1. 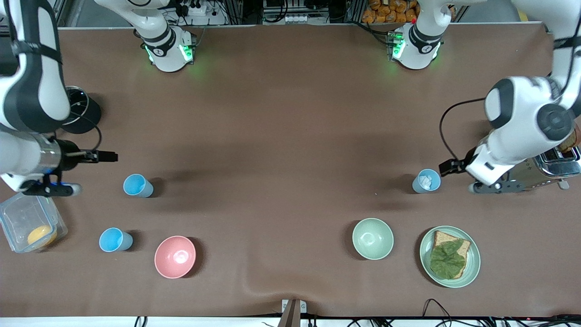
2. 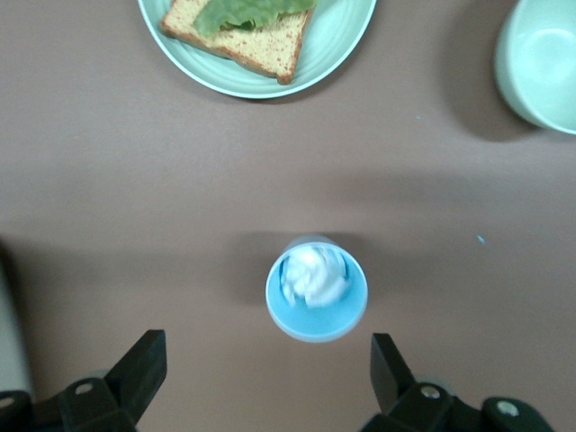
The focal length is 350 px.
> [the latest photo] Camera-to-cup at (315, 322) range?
28.6 cm
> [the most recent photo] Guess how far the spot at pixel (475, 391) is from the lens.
36.7 cm
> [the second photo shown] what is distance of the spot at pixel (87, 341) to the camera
36.0 cm
